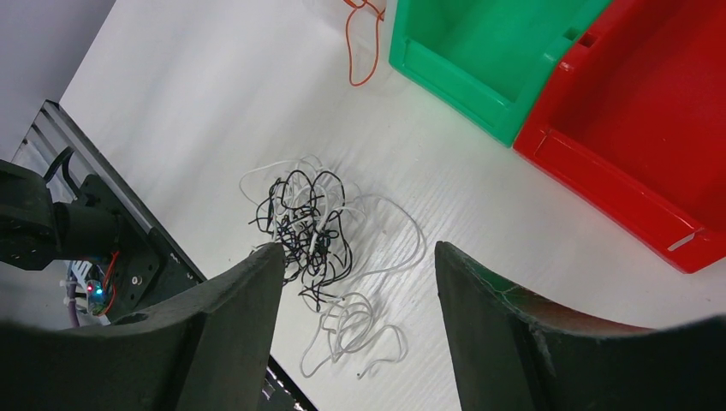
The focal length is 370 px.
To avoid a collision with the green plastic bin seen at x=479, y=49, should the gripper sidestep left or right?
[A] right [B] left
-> [B] left
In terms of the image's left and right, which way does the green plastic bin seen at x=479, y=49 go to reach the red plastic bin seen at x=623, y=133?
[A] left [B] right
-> [B] right
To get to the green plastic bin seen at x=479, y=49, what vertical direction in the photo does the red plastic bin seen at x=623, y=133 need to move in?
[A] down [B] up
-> [B] up
